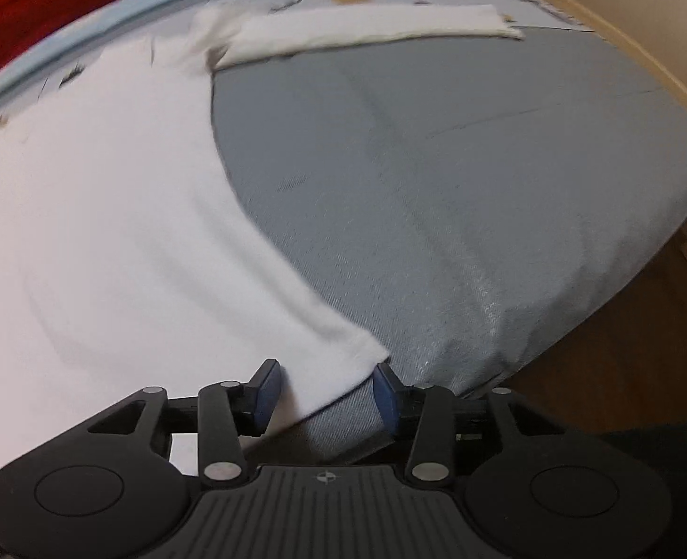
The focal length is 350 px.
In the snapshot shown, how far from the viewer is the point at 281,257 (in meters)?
0.201

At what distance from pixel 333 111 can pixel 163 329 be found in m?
0.215

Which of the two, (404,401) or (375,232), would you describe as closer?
(404,401)

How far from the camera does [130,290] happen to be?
189 mm

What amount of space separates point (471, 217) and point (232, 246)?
15.4 cm

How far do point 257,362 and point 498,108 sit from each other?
1.009 feet

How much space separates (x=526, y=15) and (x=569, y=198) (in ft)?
1.708

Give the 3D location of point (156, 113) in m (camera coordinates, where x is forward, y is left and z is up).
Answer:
(0.280, 0.179, 0.163)

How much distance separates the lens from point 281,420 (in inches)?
6.14

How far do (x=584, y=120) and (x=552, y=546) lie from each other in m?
0.415

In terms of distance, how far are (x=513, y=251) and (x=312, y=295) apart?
0.132 meters

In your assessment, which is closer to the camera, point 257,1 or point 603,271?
point 603,271

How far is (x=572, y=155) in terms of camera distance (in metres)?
0.263

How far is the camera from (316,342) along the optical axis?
176mm

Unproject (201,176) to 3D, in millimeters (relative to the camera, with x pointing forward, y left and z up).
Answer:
(233, 101, 75)

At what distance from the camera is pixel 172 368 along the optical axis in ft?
0.551

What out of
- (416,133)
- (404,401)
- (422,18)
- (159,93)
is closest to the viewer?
(404,401)

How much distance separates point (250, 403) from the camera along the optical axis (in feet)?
0.309

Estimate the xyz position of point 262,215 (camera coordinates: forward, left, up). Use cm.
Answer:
(21.9, 5.1, 4.1)

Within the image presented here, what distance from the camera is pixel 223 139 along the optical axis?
10.12 inches

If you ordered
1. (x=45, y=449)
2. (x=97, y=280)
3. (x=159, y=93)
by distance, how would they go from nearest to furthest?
(x=45, y=449) → (x=97, y=280) → (x=159, y=93)

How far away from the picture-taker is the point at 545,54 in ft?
1.222

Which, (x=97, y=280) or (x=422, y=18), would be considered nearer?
(x=97, y=280)
